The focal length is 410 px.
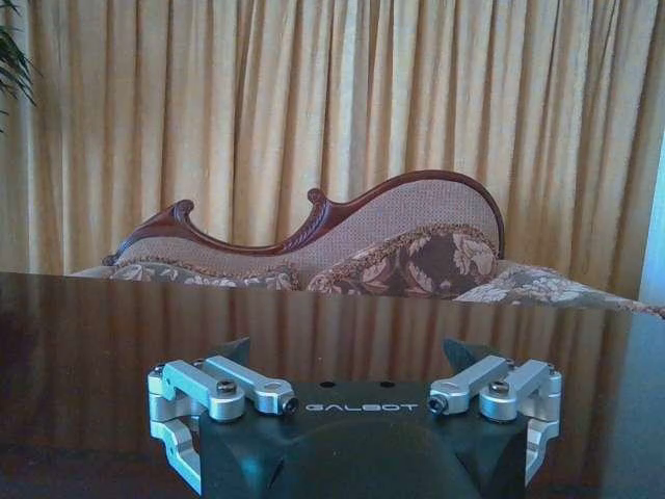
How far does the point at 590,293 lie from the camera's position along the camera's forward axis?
1073 millimetres

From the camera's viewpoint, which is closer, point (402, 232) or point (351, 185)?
point (402, 232)

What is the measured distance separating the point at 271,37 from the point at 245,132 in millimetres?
514

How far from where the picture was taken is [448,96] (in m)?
2.20

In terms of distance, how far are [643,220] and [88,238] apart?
3.12 metres

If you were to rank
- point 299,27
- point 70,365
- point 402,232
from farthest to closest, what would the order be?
point 299,27, point 402,232, point 70,365

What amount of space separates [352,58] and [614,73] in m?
1.42

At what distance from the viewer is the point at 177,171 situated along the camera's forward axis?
2248mm

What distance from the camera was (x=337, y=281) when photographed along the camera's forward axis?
4.820ft

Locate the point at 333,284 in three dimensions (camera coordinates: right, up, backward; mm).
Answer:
(17, -115, -1454)

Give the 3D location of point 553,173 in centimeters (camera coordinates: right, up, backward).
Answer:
(125.4, 44.0, -225.0)

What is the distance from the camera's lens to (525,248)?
230.4cm

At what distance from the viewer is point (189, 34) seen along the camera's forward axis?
214.9cm

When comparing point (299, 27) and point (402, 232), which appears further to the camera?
point (299, 27)

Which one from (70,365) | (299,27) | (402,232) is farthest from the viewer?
(299,27)

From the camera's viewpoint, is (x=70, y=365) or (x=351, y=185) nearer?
(x=70, y=365)

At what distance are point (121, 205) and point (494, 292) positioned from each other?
2.01 m

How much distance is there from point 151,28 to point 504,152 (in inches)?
78.98

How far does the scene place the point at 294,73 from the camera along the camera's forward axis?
2.17 metres

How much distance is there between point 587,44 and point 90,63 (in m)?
2.64

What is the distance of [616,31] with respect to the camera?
2152mm

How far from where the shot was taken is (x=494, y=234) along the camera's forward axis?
1.69 m

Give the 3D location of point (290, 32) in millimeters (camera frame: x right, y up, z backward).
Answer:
(-200, 1161, -2139)
